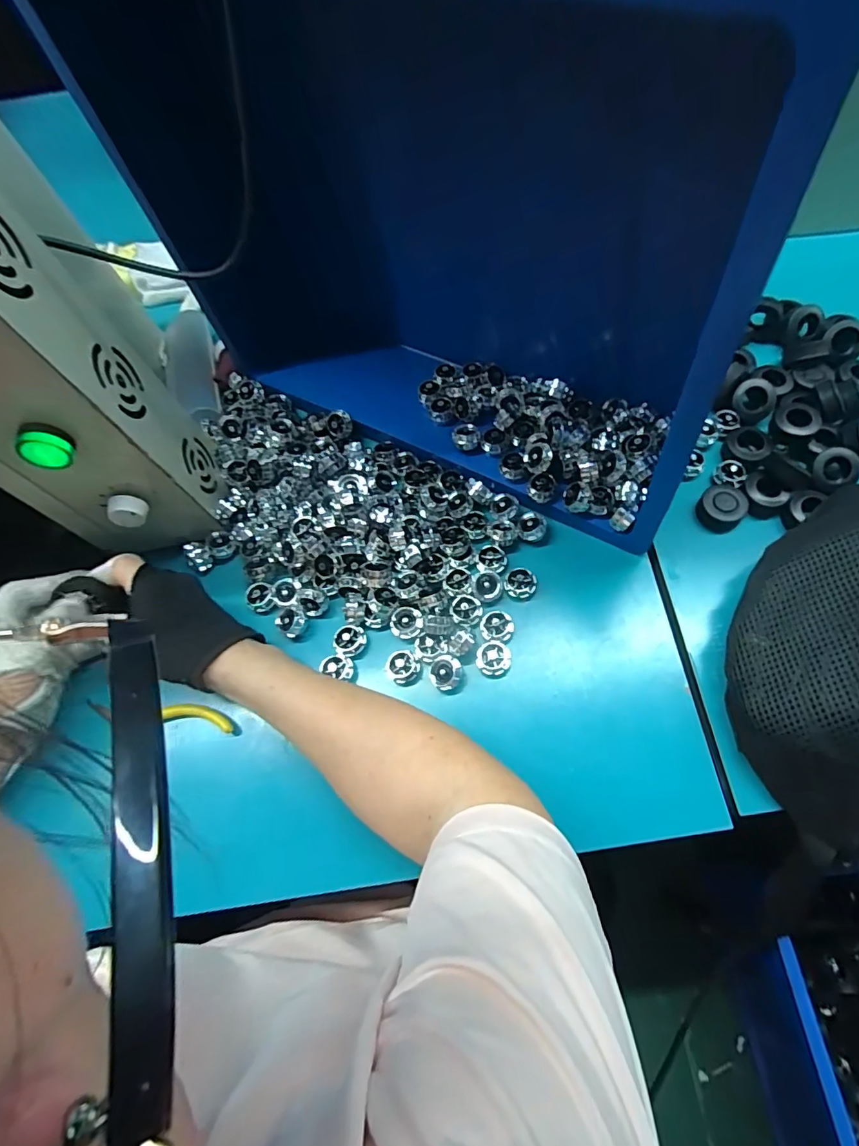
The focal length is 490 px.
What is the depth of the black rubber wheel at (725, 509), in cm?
41.1
